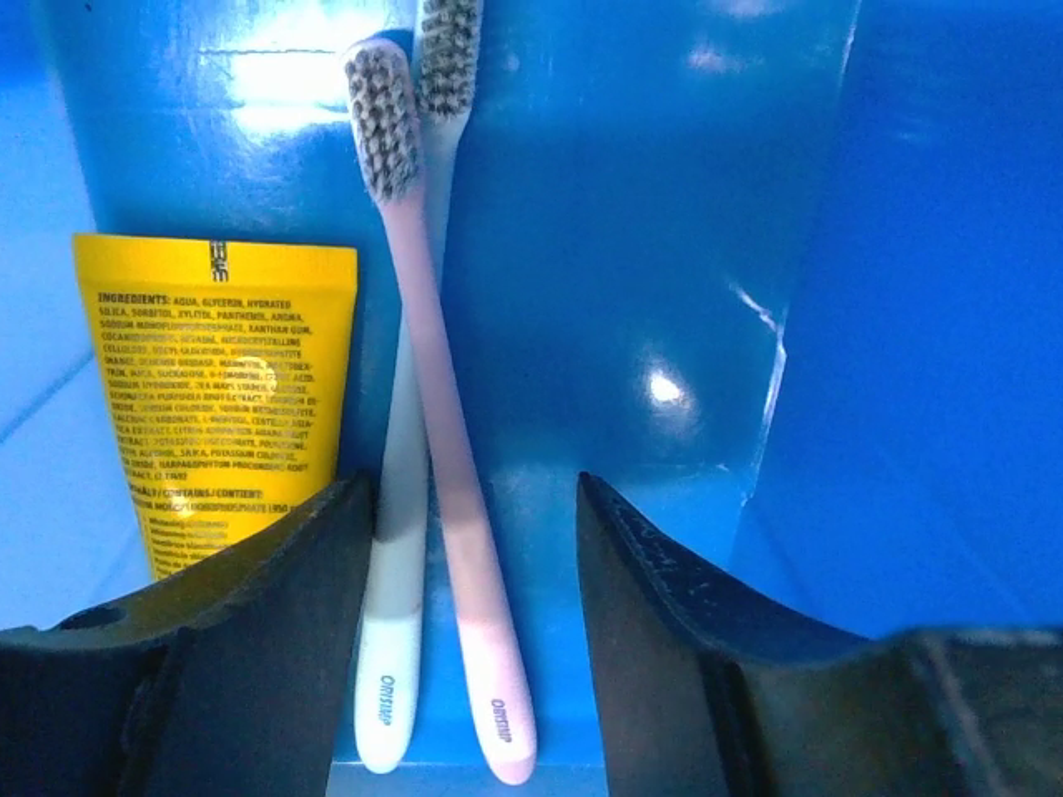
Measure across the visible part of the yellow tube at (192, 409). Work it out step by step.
Actual size ≈ 4.0 cm
Endpoints: (107, 405), (339, 417)
Size in the image = √((339 - 107)² + (417 - 405)²) = 232 px
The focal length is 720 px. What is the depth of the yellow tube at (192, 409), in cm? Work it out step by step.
Distance = focal length × actual size / size in the image = 720 × 4.0 / 232 = 12.4 cm
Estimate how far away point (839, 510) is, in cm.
11.9
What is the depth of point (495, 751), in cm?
17.8
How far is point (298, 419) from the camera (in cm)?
12.8
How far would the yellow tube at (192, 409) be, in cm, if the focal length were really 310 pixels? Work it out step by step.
Distance = focal length × actual size / size in the image = 310 × 4.0 / 232 = 5.3 cm
